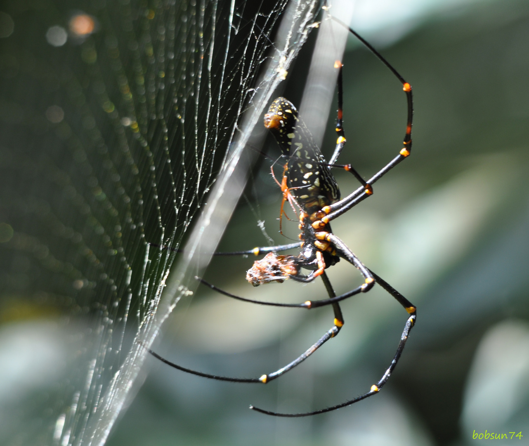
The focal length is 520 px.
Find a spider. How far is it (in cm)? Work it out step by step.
Position in the image: (317, 230)
Edge pixels: (295, 414), (339, 20)
Size in the image = sqrt((339 - 295)^2 + (414 - 20)^2) = 396 px
Real size: about 14.0 cm
Distance = focal length * real size / size in the image = 520 * 14.0 / 396 = 18.4 cm
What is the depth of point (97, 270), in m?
0.215
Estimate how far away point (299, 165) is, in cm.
17.5
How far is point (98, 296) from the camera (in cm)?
21.9
